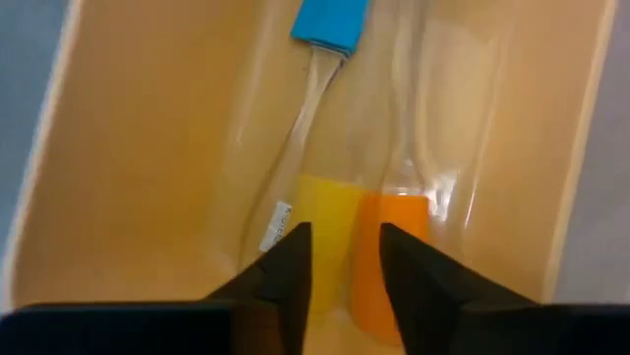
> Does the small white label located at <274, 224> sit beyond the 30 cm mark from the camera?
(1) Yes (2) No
(2)
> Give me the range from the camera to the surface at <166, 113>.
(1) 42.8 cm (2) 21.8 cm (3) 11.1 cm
(3)
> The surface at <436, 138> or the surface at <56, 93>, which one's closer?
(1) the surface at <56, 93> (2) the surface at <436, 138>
(1)
